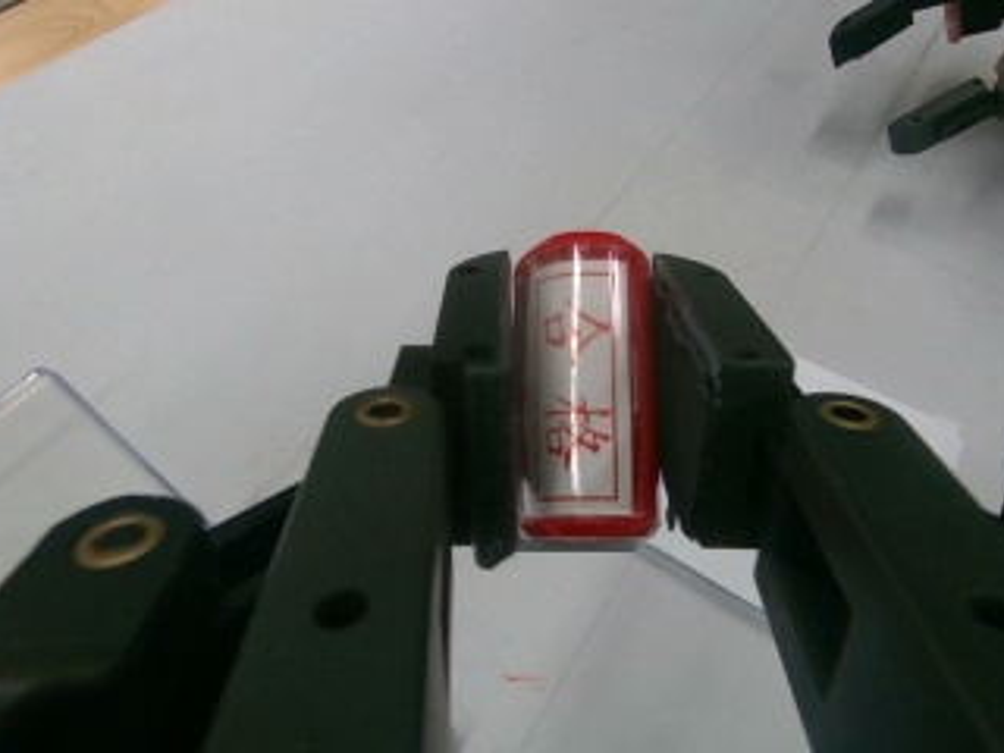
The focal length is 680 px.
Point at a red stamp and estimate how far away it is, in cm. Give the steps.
Position in the image: (585, 390)
Opposite edges: (586, 233), (586, 544)
Size in pixels = 544 − 233 = 311 px
Physical size ≈ 4.7 cm
Distance = focal length × physical size ÷ size in pixels = 680 × 4.7 ÷ 311 = 10.3 cm
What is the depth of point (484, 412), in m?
0.084
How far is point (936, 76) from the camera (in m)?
0.413
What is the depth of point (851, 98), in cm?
39.5
